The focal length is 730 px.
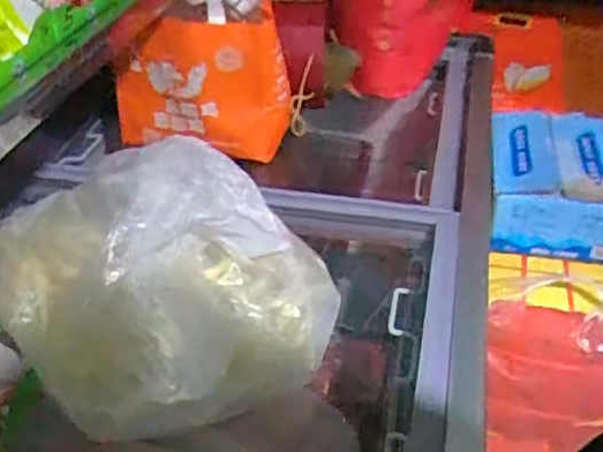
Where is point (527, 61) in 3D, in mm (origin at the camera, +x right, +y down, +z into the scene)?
(622, -452, 2002)

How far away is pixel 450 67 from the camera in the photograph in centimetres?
145.5

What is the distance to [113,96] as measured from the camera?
1109mm

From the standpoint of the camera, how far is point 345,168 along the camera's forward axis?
1713 mm

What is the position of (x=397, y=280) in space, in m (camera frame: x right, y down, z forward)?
(0.144, 0.082, 1.094)

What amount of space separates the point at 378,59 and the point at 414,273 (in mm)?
549

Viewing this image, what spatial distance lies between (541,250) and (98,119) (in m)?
0.791

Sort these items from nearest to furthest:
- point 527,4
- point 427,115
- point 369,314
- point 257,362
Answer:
point 257,362 < point 369,314 < point 427,115 < point 527,4

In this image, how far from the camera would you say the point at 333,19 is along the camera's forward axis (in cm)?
127.6

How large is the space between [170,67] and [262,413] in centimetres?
55.2

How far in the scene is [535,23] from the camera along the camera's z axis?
6.765 ft

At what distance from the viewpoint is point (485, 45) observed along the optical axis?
141.7cm

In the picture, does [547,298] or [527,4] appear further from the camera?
[527,4]

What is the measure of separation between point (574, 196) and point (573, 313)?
0.211 metres

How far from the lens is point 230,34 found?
40.25 inches

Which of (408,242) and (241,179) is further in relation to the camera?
(408,242)

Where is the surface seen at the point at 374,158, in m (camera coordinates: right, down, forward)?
(0.172, -0.160, 1.724)

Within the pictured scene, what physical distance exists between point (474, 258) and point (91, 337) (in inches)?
33.30

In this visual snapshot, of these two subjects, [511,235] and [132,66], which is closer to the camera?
[132,66]

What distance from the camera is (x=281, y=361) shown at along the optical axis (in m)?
0.769

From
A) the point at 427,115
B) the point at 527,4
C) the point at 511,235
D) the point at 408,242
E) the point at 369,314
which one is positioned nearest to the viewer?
the point at 408,242

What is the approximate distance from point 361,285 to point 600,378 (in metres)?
0.459

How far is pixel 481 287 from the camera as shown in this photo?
4.527ft
